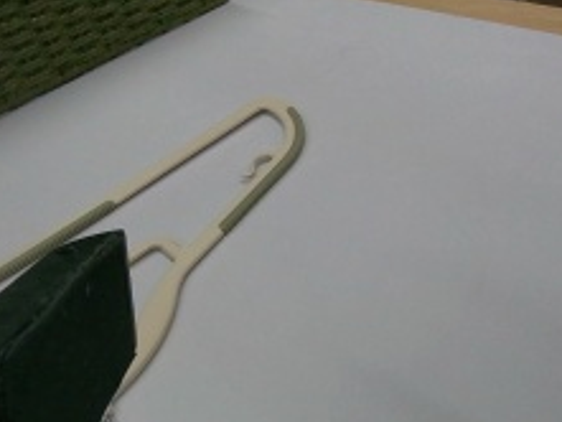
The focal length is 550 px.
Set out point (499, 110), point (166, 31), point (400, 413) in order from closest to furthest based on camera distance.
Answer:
point (400, 413), point (499, 110), point (166, 31)

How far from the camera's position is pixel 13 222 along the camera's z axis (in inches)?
13.38

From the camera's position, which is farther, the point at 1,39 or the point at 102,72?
the point at 102,72

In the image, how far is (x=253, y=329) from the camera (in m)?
0.248

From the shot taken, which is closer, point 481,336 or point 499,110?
point 481,336

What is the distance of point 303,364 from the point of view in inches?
9.02

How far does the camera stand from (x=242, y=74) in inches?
17.25

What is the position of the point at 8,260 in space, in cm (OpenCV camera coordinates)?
(-14.9, 2.8, 31.3)

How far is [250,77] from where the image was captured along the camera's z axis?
1.415 feet

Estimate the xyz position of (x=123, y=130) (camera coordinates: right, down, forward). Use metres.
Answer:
(-0.111, -0.057, 0.401)

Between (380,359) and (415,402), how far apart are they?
24 millimetres

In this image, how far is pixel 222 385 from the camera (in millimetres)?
229

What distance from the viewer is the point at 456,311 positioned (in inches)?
9.25

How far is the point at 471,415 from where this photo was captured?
199 millimetres

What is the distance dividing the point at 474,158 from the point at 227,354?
17.8 centimetres

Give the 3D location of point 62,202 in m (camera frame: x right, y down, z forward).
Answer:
(-0.133, -0.005, 0.347)

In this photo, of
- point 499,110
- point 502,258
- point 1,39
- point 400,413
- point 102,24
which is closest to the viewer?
point 400,413

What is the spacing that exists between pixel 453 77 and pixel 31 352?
14.52 inches

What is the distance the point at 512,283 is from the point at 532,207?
5.4cm

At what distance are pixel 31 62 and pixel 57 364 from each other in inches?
16.96

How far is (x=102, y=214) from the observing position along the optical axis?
0.329 metres

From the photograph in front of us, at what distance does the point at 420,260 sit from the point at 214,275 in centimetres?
10.1
